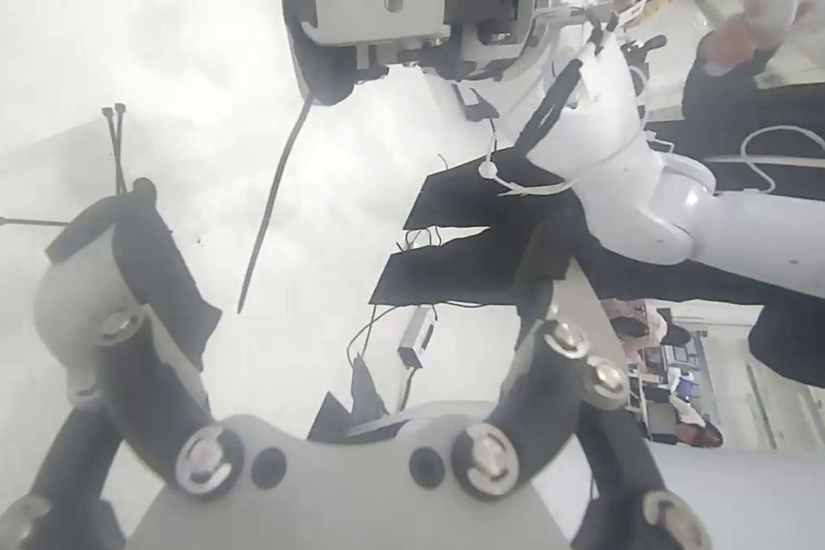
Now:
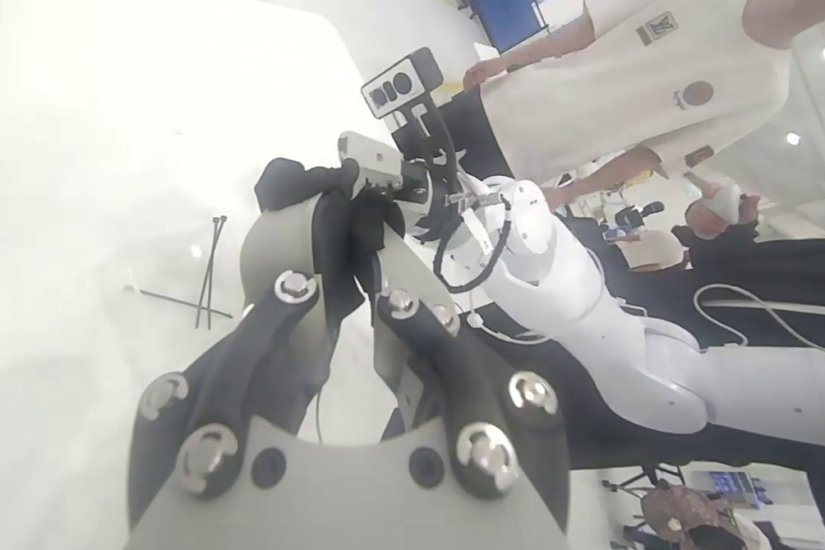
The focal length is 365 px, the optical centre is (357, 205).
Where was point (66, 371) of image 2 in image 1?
out of view
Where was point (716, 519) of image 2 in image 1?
[632, 313]
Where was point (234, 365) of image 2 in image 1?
moved
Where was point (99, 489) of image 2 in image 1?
[23, 458]
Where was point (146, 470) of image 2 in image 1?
moved
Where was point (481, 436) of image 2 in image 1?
on the gripper
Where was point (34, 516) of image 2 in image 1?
out of view
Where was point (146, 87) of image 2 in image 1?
out of view
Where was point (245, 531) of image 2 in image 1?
on the gripper
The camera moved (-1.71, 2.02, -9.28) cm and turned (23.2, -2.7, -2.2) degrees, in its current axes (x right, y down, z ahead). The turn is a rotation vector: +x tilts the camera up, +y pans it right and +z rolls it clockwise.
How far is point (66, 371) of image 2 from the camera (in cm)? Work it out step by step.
Same point in image 1: out of view, so can't triangulate
Depth by eye ≈ 24.1 cm
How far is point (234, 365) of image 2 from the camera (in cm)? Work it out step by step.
Same point in image 1: it moved, so can't triangulate
Depth by eye ≈ 7.5 cm
